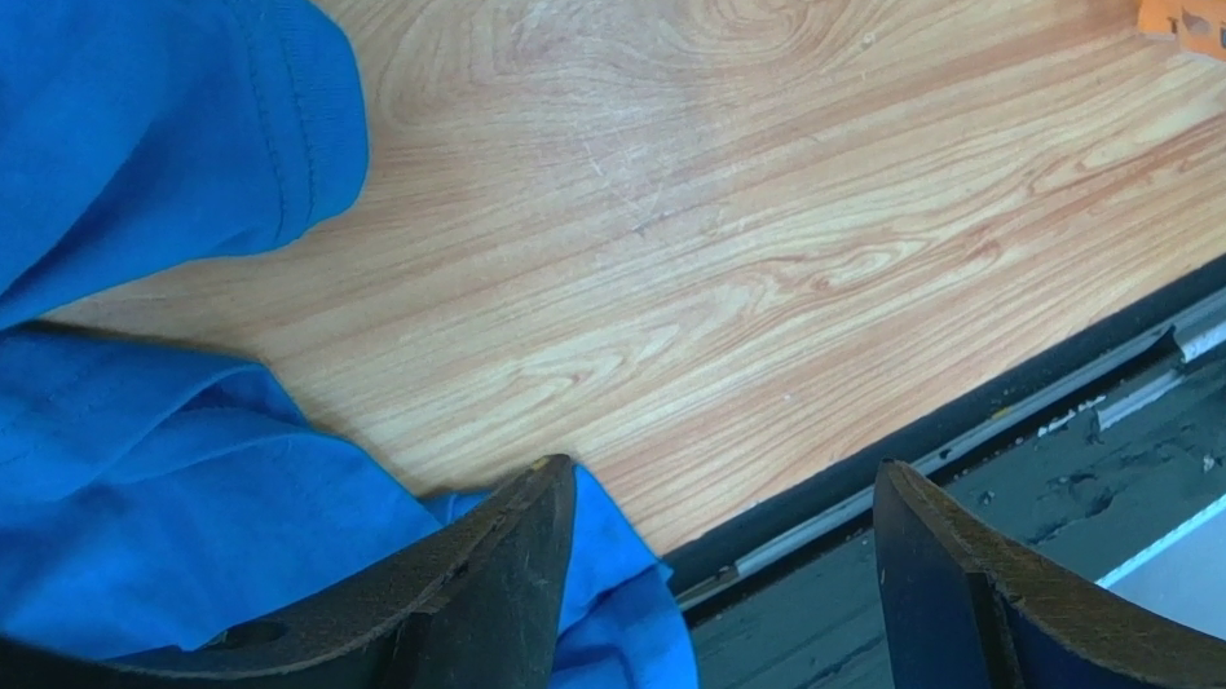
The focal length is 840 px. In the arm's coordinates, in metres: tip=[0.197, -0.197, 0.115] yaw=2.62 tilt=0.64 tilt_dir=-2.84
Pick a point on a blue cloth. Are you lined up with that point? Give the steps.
Blue cloth: at (83, 189)
Where the gripper would land, going straight down: (551, 296)
Gap right in the image ≈ -0.095 m
Gap up in the image ≈ 0.046 m
Image right, in the arm's axes = (cos(yaw), sin(yaw)) = (cos(2.62), sin(2.62)) = (-0.867, 0.498)
Image up, in the arm's axes = (-sin(yaw), cos(yaw)) = (-0.498, -0.867)
Move = gap right · image right + gap up · image up = -0.095 · (-0.867, 0.498) + 0.046 · (-0.498, -0.867) = (0.059, -0.087) m
Target = tip + move = (0.197, -0.197) + (0.059, -0.087) = (0.256, -0.284) m
Distance to move = √(0.059² + (-0.087)²) = 0.105 m
Lined up (within 0.02 m)? 0.105 ≥ 0.02, so no
